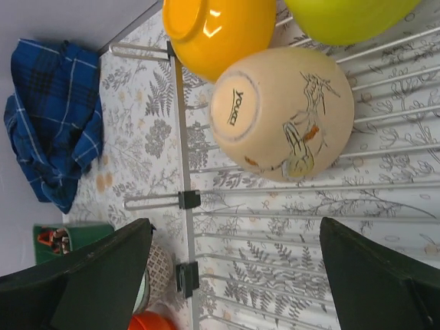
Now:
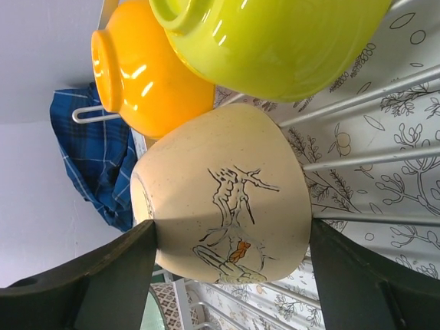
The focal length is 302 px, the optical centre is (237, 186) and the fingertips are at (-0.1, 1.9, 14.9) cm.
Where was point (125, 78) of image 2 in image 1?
[210, 12]
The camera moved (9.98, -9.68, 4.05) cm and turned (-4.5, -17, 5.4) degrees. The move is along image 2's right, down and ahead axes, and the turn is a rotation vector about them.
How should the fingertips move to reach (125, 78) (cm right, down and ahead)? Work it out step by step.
In image 1: (210, 12)
Lens distortion: small
With the camera's turn undone = (210, 12) rotated by (4.5, 17, -5.4) degrees = (283, -24)
Parallax in x = 283 − 125 = 158 px
Pixels from centre = 283 − 237 = 46 px
Depth = (focal length × move right − pixels from centre × move ahead) / parallax = (302 × 9.98 − 46 × 4.05) / 158 = (3013.96 − 186.3) / 158 = 2827.66 / 158 = 17.9 cm
Right of the camera = (x − centre x) × depth / focal length = (125 − 237) × 17.9 / 302 = -6.6 cm
Down from the camera = (y − centre y) × depth / focal length = (78 − 186) × 17.9 / 302 = -6.4 cm
Offset = (right, down, depth) − fingertips = (-6.6, -6.4, 17.9) − (-0.1, 1.9, 14.9) = (-6.5, -8.3, 3.0) cm
Between the fingers? no
